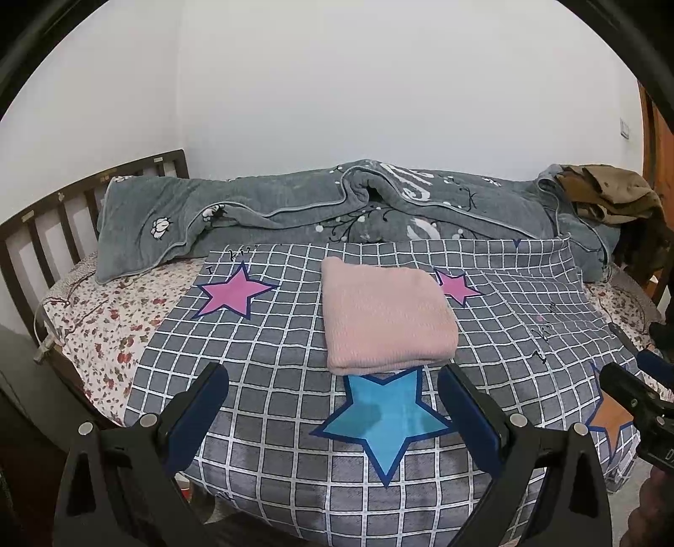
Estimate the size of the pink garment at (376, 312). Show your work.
Physical span ≈ 19.7 cm
Opposite edges: (323, 317), (450, 307)
Apparent span = √((450 - 323)² + (317 - 307)²) = 127 px
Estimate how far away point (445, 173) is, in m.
0.779
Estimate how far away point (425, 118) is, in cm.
77.8
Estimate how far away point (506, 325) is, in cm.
39.6
